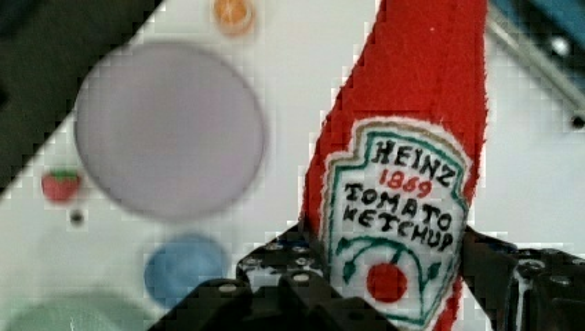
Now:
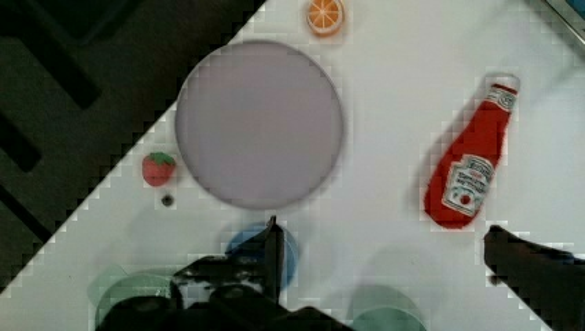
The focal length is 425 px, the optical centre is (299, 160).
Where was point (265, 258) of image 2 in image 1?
on the gripper
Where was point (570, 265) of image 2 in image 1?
on the gripper
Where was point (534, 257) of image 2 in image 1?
on the gripper
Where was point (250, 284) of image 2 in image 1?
on the gripper
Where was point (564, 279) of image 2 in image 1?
on the gripper
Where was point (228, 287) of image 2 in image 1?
on the gripper
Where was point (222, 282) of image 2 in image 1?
on the gripper
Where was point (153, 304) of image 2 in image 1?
on the gripper
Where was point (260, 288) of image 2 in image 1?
on the gripper
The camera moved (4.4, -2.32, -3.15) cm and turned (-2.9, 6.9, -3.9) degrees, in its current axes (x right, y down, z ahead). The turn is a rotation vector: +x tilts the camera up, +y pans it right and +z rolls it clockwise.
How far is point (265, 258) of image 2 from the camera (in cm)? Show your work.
Match in image 1: it moves with the camera, so can't triangulate
Depth by eye ≈ 12.4 cm
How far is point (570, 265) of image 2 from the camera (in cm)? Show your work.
Match in image 1: it moves with the camera, so can't triangulate
Depth by eye ≈ 12.5 cm
